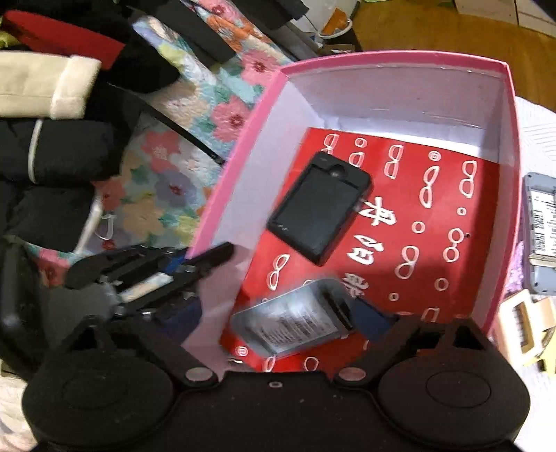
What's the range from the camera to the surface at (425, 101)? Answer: Looks like 161 millimetres.
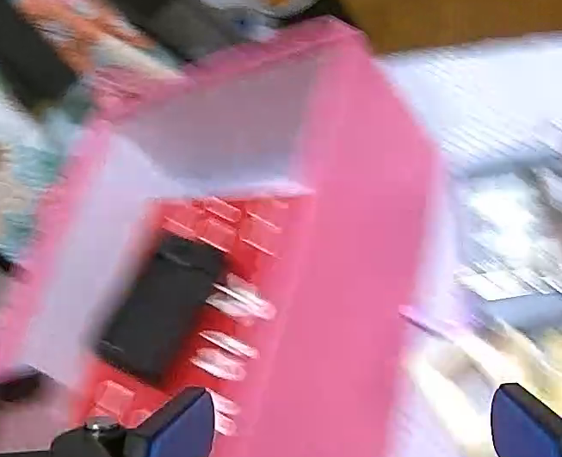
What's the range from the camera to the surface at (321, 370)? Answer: Looks like 235 millimetres.
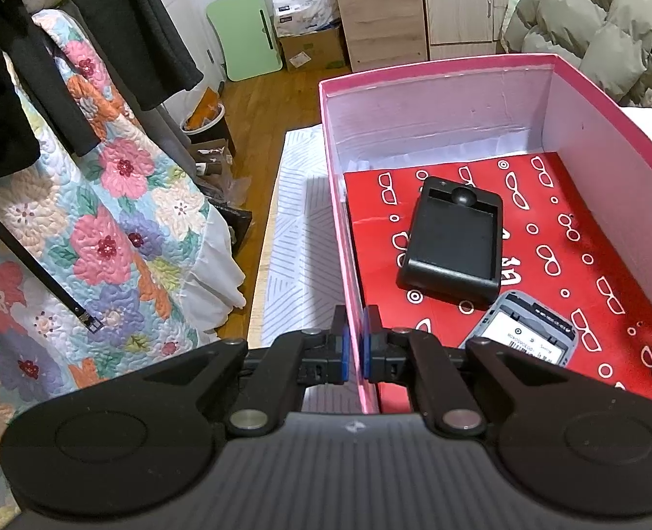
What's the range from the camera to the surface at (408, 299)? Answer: Looks like 213 millimetres.
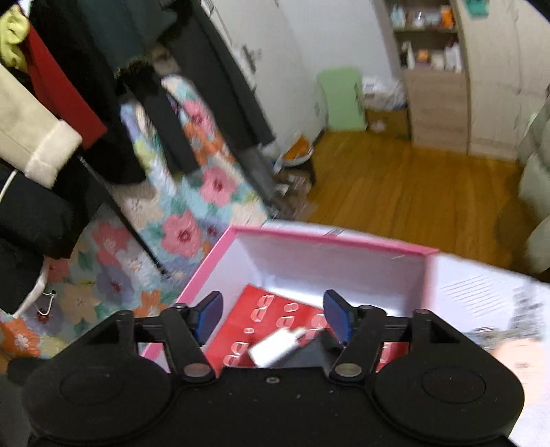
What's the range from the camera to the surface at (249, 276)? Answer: Looks like 307 millimetres.
